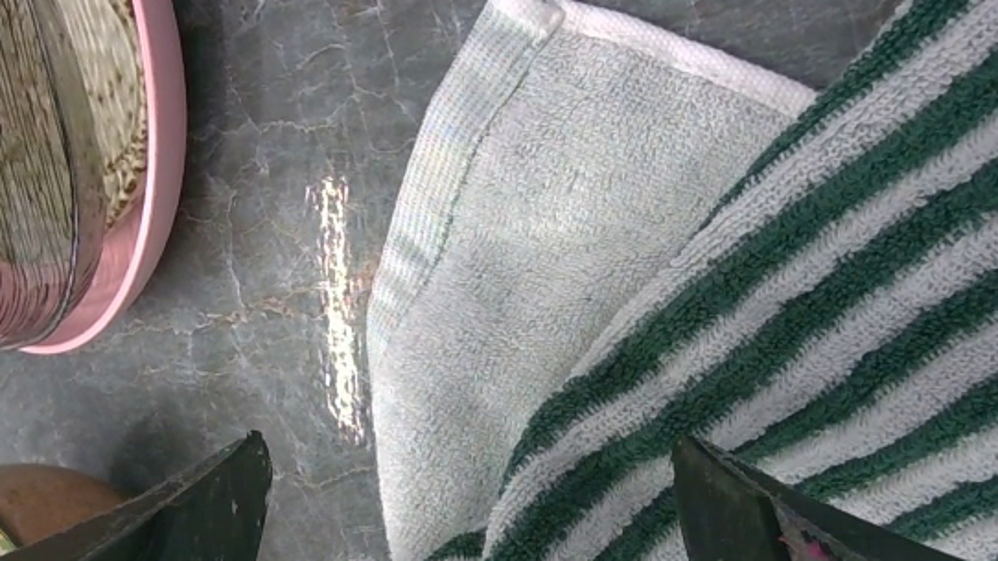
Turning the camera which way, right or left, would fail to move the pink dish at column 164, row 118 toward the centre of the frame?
right
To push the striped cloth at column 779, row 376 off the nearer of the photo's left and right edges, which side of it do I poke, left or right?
left
